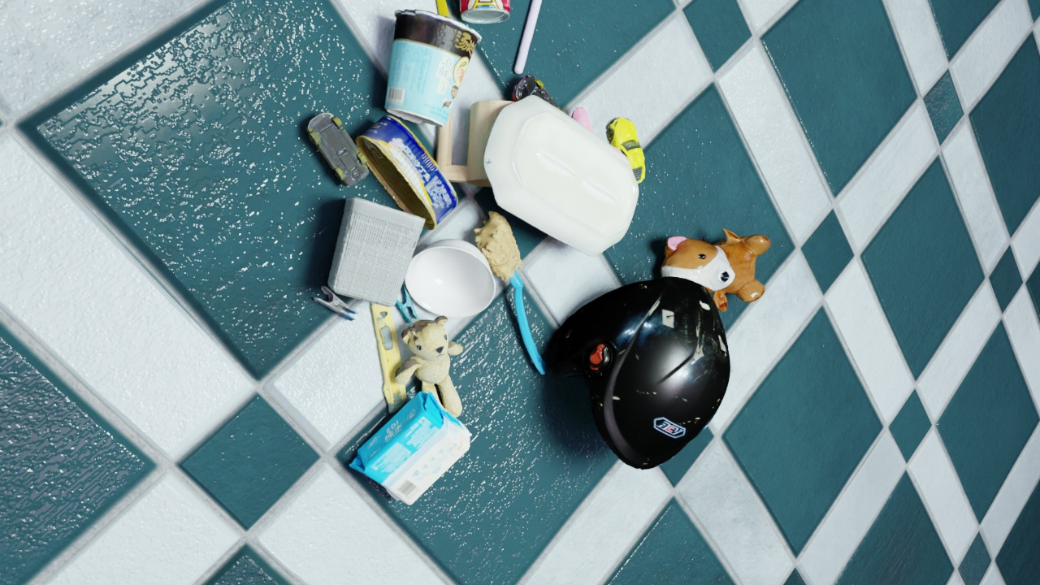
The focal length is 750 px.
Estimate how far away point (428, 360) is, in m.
0.949
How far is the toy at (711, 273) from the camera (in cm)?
121.1
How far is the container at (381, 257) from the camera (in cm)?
90.5
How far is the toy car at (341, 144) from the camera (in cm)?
90.6
